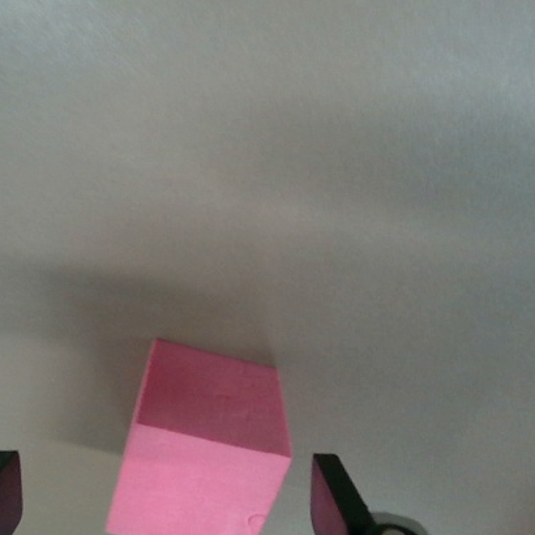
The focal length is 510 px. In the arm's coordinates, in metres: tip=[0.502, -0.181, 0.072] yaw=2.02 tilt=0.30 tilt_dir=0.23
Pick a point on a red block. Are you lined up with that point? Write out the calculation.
Red block: pixel (206, 456)
Spot straight below the gripper: (172, 443)
Offset right in the image ≈ 0.013 m
Offset up in the image ≈ -0.005 m
Image right, in the arm's axes = (cos(yaw), sin(yaw)) = (cos(2.02), sin(2.02)) = (-0.434, 0.901)
Image up, in the arm's axes = (-sin(yaw), cos(yaw)) = (-0.901, -0.434)
Move = offset right × image right + offset up × image up = 0.013 × (-0.434, 0.901) + (-0.005) × (-0.901, -0.434) = (-0.001, 0.014) m
Goal = tip + move = (0.502, -0.181) + (-0.001, 0.014) = (0.501, -0.167) m
Length of the move = √((-0.001)² + 0.014²) = 0.014 m
Lined up (within 0.02 m)? 0.014 < 0.02, so yes
